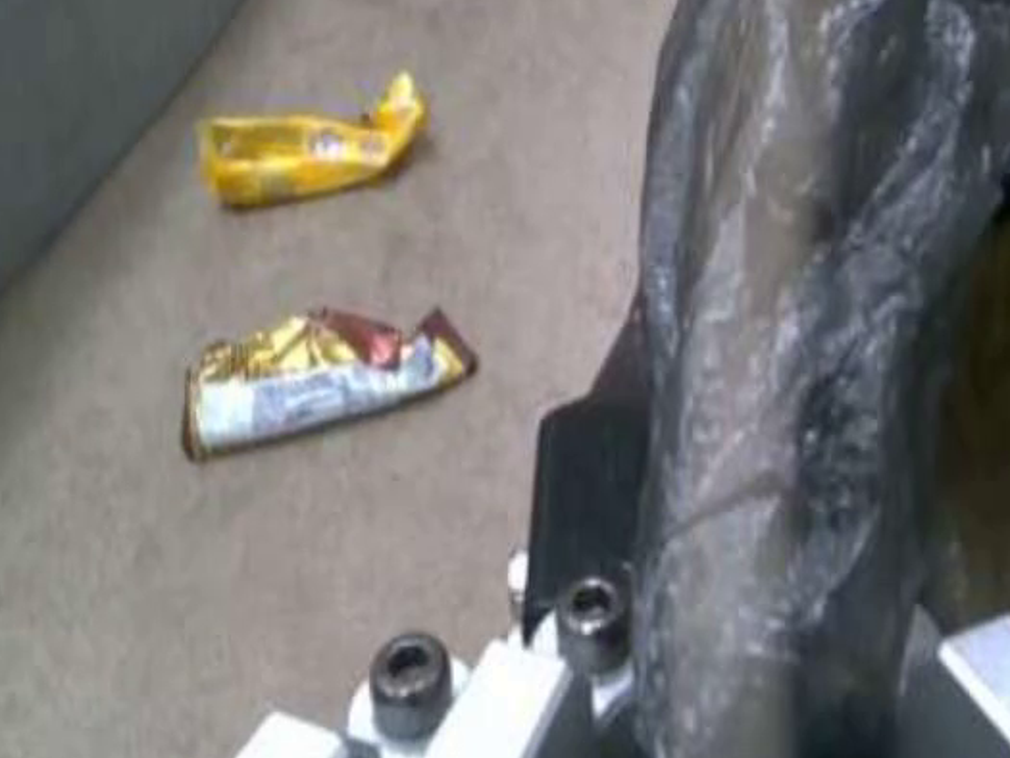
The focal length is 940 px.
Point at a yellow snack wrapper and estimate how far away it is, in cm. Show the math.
Pixel: (256, 162)
Endpoints: (203, 171), (424, 119)
Size in the image = sqrt((424 - 203)^2 + (171 - 119)^2) = 227 px
Real size ≈ 18.7 cm
Depth = focal length * real size / size in the image = 940 * 18.7 / 227 = 77.4 cm
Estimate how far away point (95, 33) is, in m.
0.811
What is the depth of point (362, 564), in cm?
56.5
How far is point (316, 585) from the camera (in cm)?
55.9
